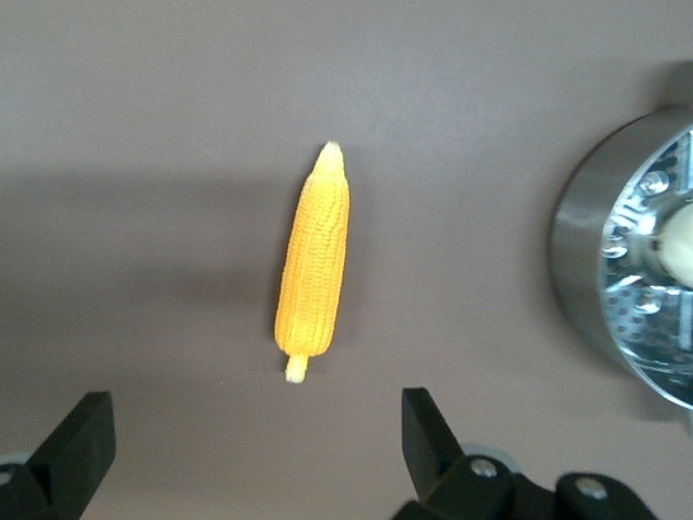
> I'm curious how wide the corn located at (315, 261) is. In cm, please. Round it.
5
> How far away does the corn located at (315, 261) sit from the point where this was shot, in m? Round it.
0.38
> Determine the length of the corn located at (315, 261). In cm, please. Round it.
20
